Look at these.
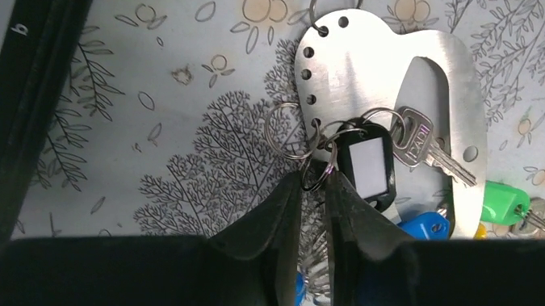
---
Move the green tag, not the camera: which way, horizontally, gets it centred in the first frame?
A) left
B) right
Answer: A)
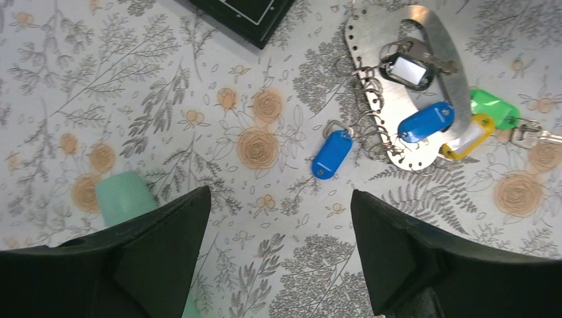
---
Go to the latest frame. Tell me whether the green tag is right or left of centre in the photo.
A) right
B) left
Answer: A)
